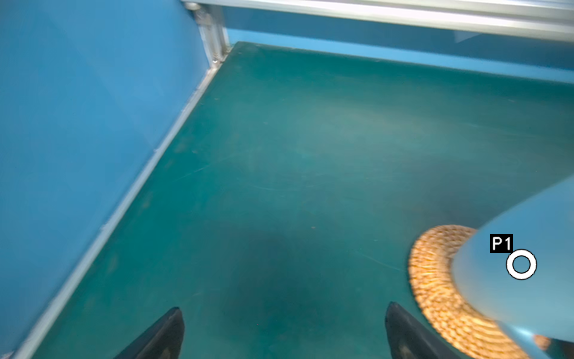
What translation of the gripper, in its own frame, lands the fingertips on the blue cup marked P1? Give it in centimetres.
13.3 cm to the right, 0.1 cm up and 1.9 cm forward
